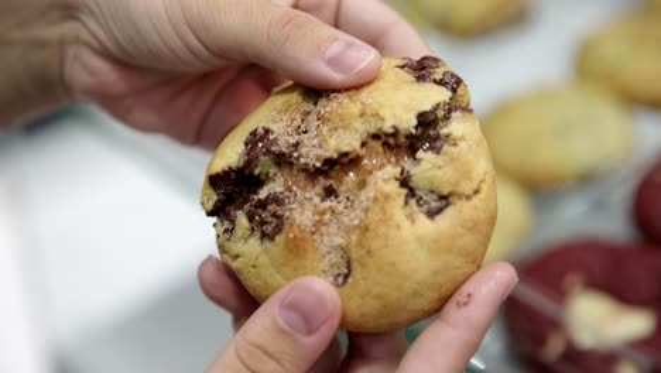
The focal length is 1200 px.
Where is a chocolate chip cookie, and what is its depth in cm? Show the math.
Location: (358, 192)
Opposite edges: (205, 209), (490, 175)
Size in the image = √((490 − 205)² + (209 − 175)²) = 287 px
True size ≈ 8.3 cm
Depth = focal length × true size ÷ size in the image = 1200 × 8.3 ÷ 287 = 34.7 cm
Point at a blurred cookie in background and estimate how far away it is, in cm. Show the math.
Location: (560, 134)
Opposite edges: (489, 143), (633, 126)
Size in the image = √((633 − 489)² + (143 − 126)²) = 145 px
True size ≈ 7.3 cm
Depth = focal length × true size ÷ size in the image = 1200 × 7.3 ÷ 145 = 60.4 cm
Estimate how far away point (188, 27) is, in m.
0.401
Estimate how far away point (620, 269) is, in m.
0.502
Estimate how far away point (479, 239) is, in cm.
34.7
